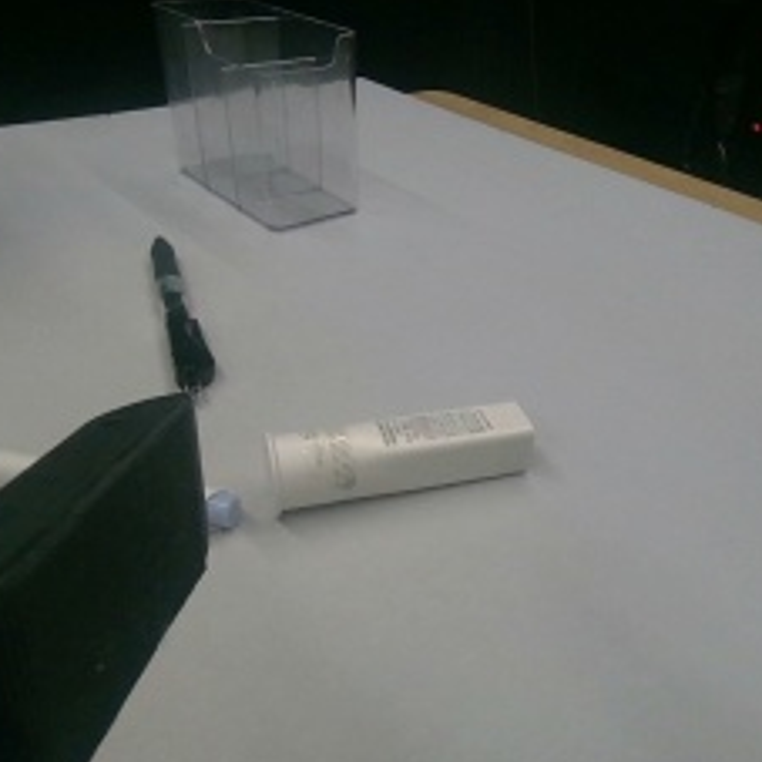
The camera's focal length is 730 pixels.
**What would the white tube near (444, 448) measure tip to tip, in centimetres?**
9 centimetres

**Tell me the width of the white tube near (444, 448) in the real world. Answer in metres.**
0.02 metres

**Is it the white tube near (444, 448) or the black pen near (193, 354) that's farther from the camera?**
the black pen

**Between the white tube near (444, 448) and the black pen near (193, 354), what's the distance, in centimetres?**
12 centimetres

